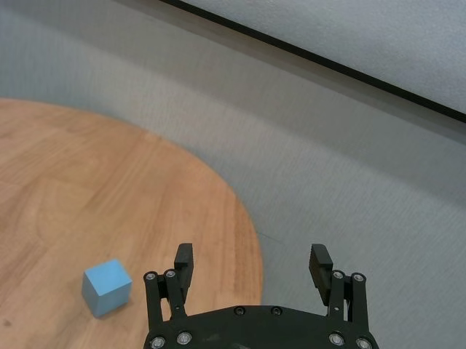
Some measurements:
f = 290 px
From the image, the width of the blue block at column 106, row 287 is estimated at 4.4 centimetres.
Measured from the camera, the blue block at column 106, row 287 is 23.9 centimetres away.
